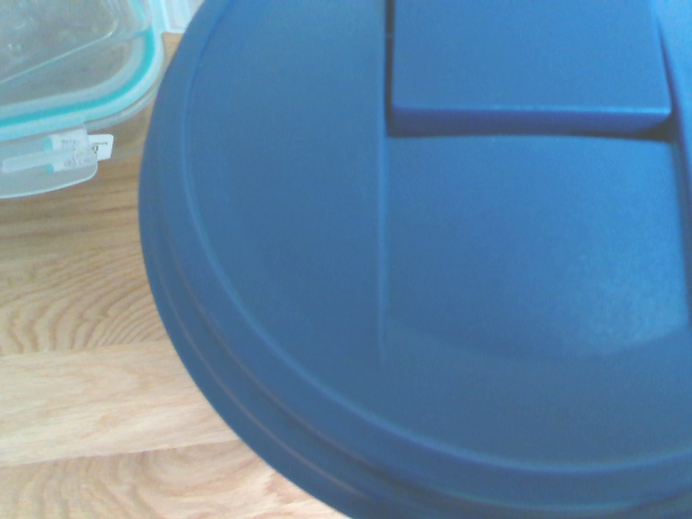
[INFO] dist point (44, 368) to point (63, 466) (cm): 5
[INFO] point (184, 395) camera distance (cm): 31
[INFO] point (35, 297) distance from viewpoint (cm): 32
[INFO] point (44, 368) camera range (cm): 31
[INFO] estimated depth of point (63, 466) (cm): 29
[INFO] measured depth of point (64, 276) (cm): 33
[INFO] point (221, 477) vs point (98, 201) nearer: point (221, 477)
